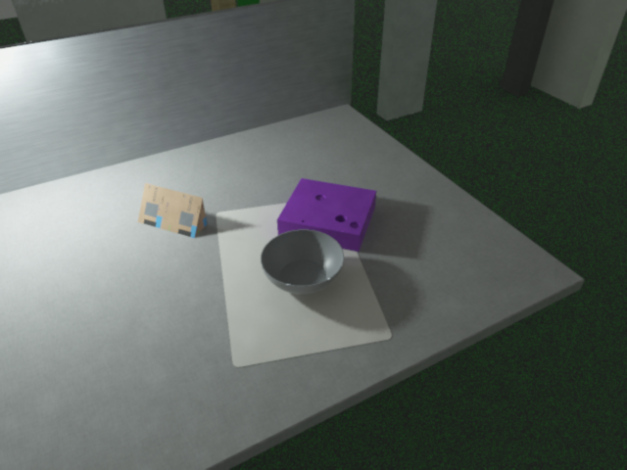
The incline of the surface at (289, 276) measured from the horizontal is 0 degrees.
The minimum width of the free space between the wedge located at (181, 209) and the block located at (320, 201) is 16 centimetres.
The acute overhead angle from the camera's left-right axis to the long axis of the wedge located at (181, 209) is 23 degrees.
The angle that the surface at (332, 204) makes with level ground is 0 degrees.
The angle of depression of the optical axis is 40 degrees.
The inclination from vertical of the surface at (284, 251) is 38 degrees.
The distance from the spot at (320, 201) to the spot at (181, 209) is 29 centimetres.
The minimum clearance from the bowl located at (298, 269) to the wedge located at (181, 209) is 18 centimetres.
